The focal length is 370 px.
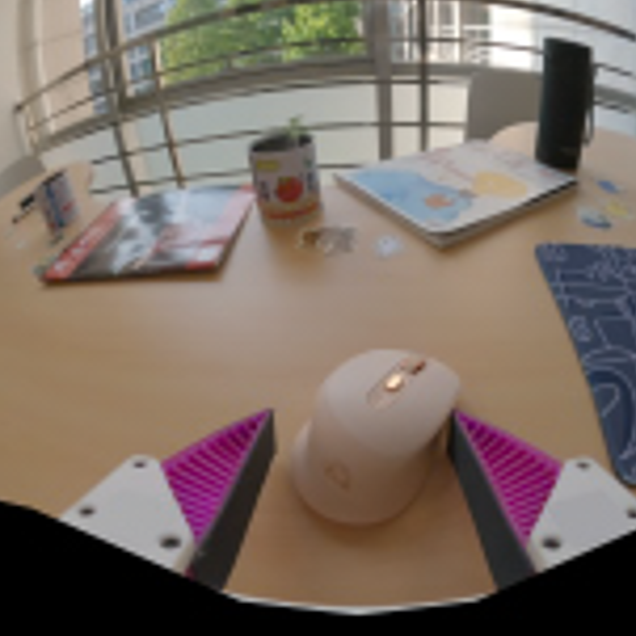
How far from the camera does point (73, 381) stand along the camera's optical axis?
0.261 meters

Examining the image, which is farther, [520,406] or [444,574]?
[520,406]

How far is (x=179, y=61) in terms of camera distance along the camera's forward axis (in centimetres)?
144.0

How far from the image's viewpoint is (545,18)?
974 millimetres

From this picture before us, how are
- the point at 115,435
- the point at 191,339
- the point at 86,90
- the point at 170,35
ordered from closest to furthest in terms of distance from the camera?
the point at 115,435 < the point at 191,339 < the point at 170,35 < the point at 86,90

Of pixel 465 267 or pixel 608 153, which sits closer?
pixel 465 267

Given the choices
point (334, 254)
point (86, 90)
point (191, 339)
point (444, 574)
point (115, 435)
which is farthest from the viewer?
point (86, 90)

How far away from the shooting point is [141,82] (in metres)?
1.557

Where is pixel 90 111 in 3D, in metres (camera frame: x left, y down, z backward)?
(1.497, -1.229, -1.705)

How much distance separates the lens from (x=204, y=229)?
0.401 meters

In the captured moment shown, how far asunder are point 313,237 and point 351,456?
0.845 ft

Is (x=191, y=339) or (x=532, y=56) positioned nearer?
(x=191, y=339)

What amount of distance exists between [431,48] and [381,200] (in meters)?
1.383

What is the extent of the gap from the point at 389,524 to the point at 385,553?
17 mm

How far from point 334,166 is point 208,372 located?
1678 mm

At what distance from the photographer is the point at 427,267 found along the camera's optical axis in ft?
1.016

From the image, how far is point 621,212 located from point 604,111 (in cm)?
161.5

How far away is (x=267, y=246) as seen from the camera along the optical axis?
1.200 feet

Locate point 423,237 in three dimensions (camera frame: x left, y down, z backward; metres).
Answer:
(-0.102, -0.077, -0.342)

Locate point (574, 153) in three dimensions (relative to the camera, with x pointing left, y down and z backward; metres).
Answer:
(-0.393, -0.248, -0.424)

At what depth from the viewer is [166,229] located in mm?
417

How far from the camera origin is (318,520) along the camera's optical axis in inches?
6.84

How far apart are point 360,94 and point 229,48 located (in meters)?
0.692
